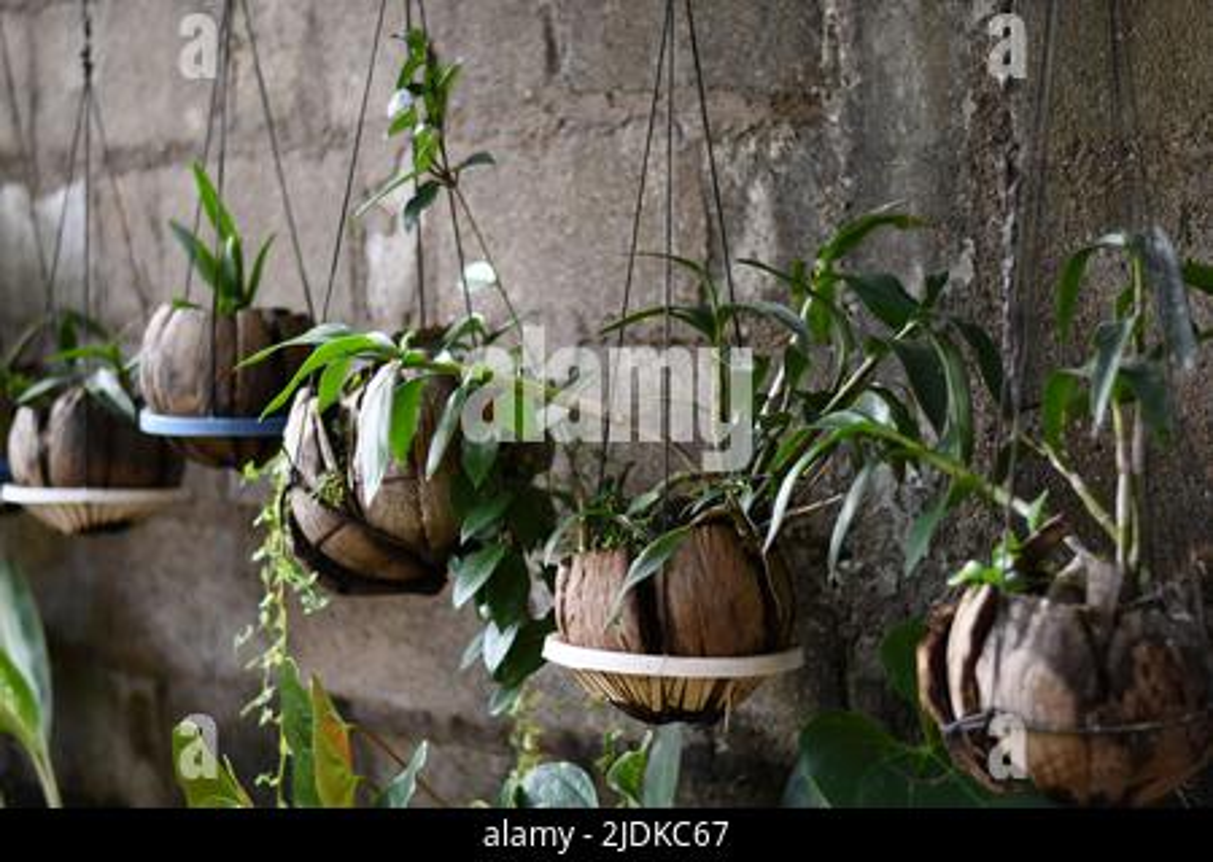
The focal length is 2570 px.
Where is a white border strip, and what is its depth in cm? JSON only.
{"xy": [672, 664], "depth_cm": 194.6}
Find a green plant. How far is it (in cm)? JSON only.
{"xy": [799, 397], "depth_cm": 205.6}
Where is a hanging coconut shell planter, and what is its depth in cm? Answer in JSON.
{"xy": [677, 628], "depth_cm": 195.4}
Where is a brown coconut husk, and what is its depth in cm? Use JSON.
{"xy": [359, 523], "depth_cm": 212.9}
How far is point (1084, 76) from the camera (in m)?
2.107
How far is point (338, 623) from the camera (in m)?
2.701
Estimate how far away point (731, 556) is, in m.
1.964
